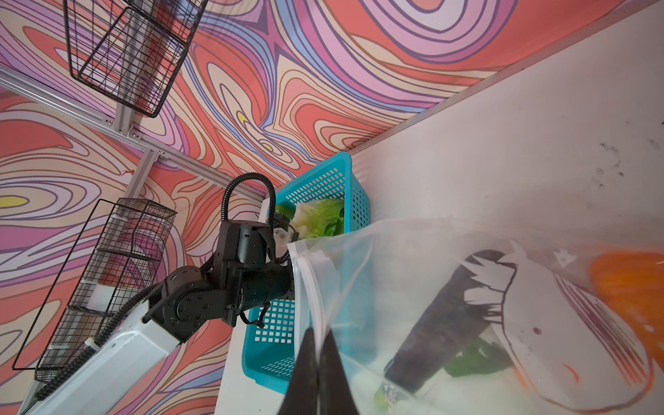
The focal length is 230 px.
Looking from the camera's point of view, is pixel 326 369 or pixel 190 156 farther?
pixel 190 156

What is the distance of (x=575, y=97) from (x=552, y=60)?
0.234 ft

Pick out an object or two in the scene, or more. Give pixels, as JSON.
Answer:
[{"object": "dark eggplant", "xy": [449, 315]}, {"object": "zipper", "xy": [308, 287]}, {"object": "purple-streaked onion", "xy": [575, 323]}]

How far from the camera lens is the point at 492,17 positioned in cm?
33.2

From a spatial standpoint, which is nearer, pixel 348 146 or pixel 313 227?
pixel 313 227

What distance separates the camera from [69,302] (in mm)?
525

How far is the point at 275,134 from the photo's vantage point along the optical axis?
2.038 feet

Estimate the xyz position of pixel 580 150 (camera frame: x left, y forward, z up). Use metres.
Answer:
(-0.299, 0.265, 0.060)

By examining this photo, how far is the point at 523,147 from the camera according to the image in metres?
0.308

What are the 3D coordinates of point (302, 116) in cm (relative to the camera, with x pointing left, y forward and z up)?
(3.9, 55.2, 20.1)

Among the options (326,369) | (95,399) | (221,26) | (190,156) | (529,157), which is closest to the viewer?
(326,369)

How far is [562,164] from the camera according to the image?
27.3 cm

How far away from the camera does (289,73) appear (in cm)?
46.3

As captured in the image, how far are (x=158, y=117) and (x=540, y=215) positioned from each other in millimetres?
820

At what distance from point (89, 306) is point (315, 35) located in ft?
2.216

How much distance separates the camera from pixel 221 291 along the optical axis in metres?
0.302

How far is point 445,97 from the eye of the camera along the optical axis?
44.4 cm

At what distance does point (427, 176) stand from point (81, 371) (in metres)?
0.511
